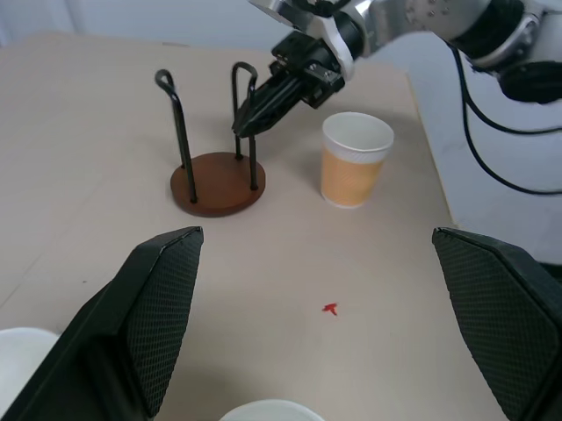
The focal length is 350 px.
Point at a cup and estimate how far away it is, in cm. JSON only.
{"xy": [344, 175], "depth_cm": 35.0}
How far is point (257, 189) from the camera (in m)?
0.388
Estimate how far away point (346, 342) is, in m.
0.274
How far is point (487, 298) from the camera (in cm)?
7.7
